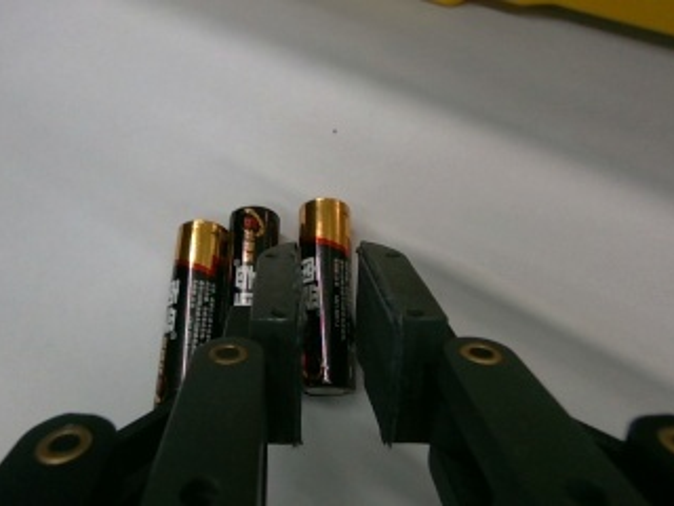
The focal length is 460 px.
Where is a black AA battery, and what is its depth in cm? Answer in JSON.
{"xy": [329, 359], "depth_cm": 8.8}
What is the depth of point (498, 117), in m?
0.139
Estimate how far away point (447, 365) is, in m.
0.066
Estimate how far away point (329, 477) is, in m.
0.102
